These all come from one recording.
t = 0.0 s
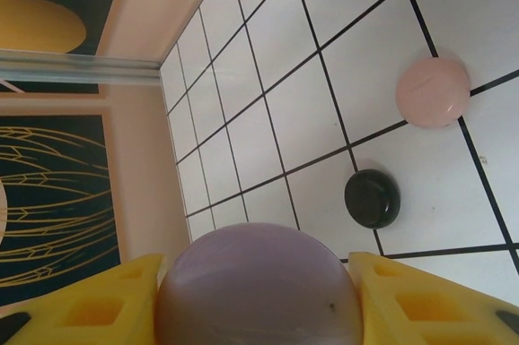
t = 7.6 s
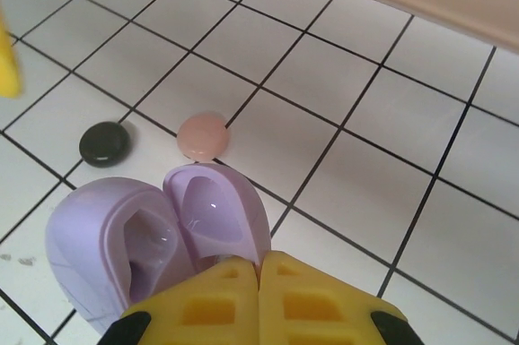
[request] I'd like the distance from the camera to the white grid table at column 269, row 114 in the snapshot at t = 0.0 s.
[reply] 42.2 cm
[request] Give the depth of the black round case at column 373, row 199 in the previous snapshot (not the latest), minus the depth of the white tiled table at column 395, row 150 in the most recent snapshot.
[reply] -6.5 cm
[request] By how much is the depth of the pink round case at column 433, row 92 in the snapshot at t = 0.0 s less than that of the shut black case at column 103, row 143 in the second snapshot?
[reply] 10.5 cm
